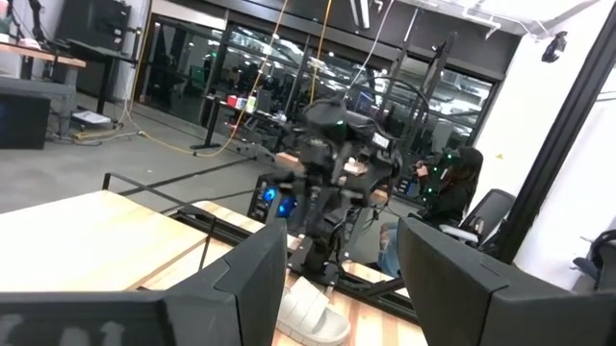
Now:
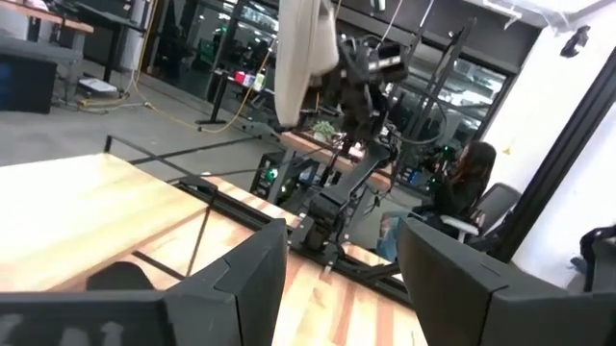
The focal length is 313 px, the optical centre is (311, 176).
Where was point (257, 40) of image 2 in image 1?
[247, 63]
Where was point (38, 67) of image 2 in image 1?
[32, 104]
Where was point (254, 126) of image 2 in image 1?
[249, 147]
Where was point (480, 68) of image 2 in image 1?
[466, 77]
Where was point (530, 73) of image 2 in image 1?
[515, 80]
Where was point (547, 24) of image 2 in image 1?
[526, 32]
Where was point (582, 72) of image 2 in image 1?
[563, 75]
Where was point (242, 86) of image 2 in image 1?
[234, 110]
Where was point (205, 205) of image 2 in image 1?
[204, 235]
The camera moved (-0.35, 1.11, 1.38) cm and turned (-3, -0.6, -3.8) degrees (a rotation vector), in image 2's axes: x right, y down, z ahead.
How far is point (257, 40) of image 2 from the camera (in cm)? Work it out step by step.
In image 1: (247, 63)
Lens distortion: small
Corrected for the turn = (247, 63) rotated by (3, 0.6, 3.8) degrees = (257, 40)
Parallax in x = 257 − 257 = 0 px, too small to triangulate
Depth ≈ 484.1 cm
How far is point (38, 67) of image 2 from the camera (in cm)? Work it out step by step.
In image 1: (32, 104)
Lens distortion: small
Corrected for the turn = (32, 104) rotated by (3, 0.6, 3.8) degrees = (40, 69)
Parallax in x = 40 − 38 = 2 px, too small to triangulate
Depth ≈ 267.5 cm
